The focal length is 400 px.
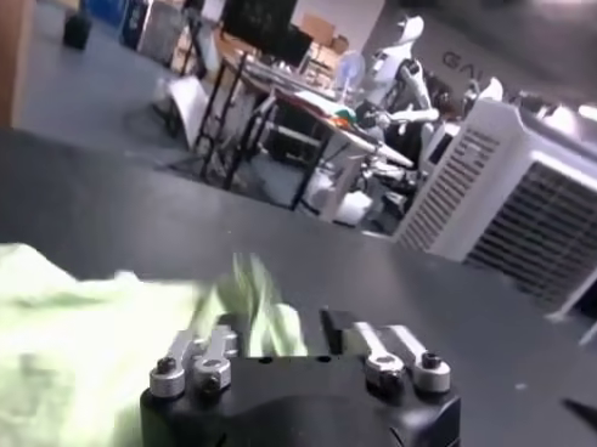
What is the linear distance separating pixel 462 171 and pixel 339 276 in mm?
1092

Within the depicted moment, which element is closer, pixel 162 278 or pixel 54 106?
pixel 162 278

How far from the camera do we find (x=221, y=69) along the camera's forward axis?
3.058m

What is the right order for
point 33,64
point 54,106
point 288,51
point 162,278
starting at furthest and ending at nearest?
point 288,51
point 33,64
point 54,106
point 162,278

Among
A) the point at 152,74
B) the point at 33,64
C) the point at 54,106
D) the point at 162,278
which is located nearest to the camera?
the point at 162,278

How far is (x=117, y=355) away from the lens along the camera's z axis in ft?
0.867

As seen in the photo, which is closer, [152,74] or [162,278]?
[162,278]

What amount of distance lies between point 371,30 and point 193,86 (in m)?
4.874

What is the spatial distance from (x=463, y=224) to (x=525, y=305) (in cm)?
60.6

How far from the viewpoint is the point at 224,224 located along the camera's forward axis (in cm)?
51.6

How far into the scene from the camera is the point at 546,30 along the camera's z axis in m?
6.110

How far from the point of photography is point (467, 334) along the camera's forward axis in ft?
1.848

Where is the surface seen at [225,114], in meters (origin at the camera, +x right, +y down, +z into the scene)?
(-0.422, -0.624, 2.274)

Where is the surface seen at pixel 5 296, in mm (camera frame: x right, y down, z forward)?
(-197, 49, 253)

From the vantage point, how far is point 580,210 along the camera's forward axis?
4.381 feet

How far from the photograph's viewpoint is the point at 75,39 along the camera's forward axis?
429.5 cm

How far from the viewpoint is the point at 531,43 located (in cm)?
624.8

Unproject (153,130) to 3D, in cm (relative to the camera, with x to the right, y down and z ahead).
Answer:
(-116.4, -74.6, 313.0)

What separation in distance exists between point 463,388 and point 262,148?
11.995 feet

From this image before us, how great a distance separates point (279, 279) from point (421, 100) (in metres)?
2.553

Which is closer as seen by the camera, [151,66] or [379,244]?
[379,244]

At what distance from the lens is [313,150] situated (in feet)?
13.835

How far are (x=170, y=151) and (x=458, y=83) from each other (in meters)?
5.667
